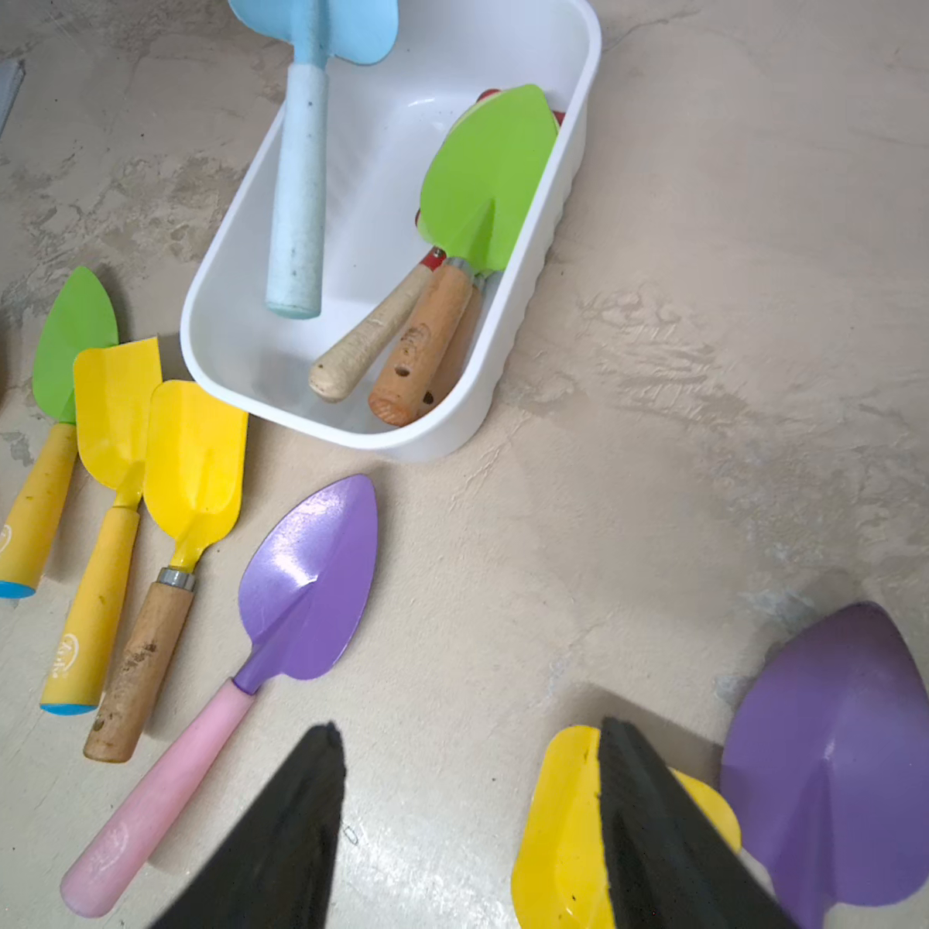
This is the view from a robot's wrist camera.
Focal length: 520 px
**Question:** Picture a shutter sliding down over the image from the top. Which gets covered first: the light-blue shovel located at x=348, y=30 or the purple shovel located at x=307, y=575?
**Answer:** the light-blue shovel

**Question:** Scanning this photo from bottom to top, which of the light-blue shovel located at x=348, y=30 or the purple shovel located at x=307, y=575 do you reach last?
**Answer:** the light-blue shovel

